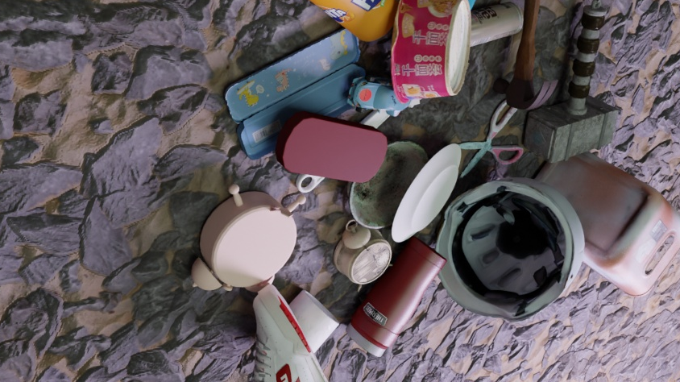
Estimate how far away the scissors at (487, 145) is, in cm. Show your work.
Opposite edges: (506, 100), (459, 176)
Physical size parallel to the image plane ≈ 15.9 cm
Apparent size = √((506 - 459)² + (176 - 100)²) = 89 px
Focal length ≈ 740 px
Depth = focal length · physical size / apparent size = 740 · 15.9 / 89 = 132.2 cm
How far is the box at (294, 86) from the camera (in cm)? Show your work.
Opposite edges: (231, 118), (360, 50)
Physical size parallel to the image plane ≈ 20.2 cm
Apparent size = √((360 - 231)² + (118 - 50)²) = 146 px
Depth = focal length · physical size / apparent size = 740 · 20.2 / 146 = 102.4 cm
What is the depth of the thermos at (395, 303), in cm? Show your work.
Opposite edges: (427, 245), (361, 348)
Physical size parallel to the image plane ≈ 21.2 cm
Apparent size = √((427 - 361)² + (348 - 245)²) = 122 px
Depth = focal length · physical size / apparent size = 740 · 21.2 / 122 = 128.6 cm
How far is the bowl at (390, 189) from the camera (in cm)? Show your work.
Opposite edges: (407, 140), (360, 224)
Physical size parallel to the image plane ≈ 15.3 cm
Apparent size = √((407 - 360)² + (224 - 140)²) = 96 px
Depth = focal length · physical size / apparent size = 740 · 15.3 / 96 = 117.9 cm
